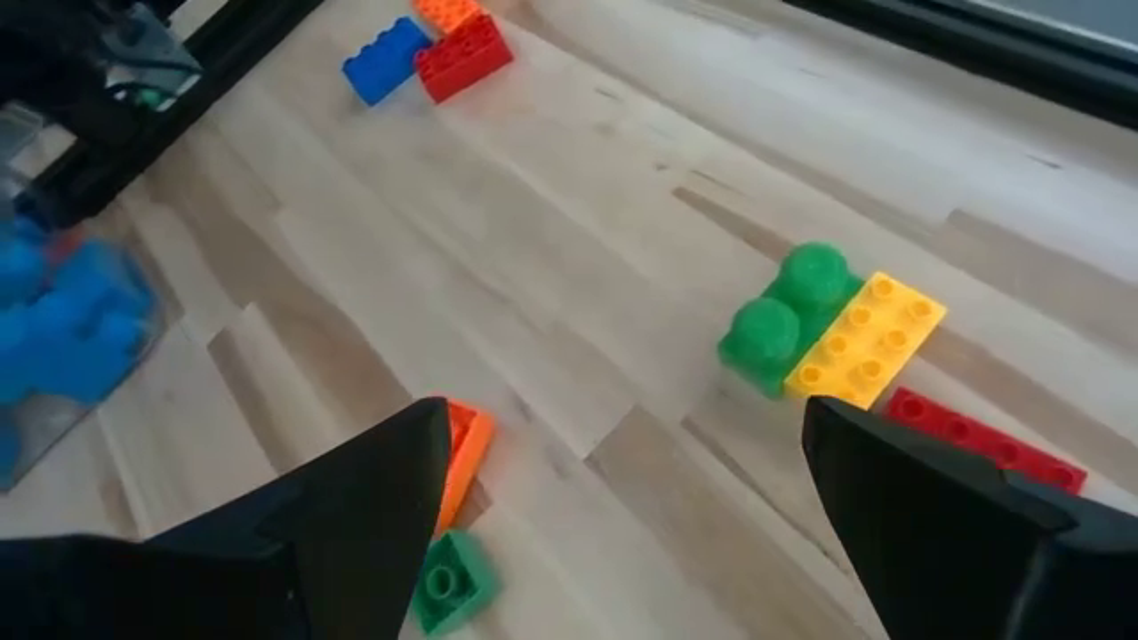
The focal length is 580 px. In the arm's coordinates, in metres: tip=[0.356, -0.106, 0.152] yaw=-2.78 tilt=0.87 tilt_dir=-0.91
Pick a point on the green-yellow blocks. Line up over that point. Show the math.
Green-yellow blocks: at (833, 328)
Spot straight below the gripper: (728, 518)
Error right in the image ≈ 0.054 m
Error up in the image ≈ 0.072 m
Image right, in the arm's axes = (cos(yaw), sin(yaw)) = (cos(-2.78), sin(-2.78)) = (-0.935, -0.354)
Image up, in the arm's axes = (-sin(yaw), cos(yaw)) = (0.354, -0.935)
Move = error right × image right + error up × image up = 0.054 × (-0.935, -0.354) + 0.072 × (0.354, -0.935) = (-0.025, -0.086) m
Goal = tip + move = (0.356, -0.106) + (-0.025, -0.086) = (0.331, -0.192) m
Length of the move = √((-0.025)² + (-0.086)²) = 0.090 m
Already lined up (within 0.02 m)? 0.090 ≥ 0.02, so no
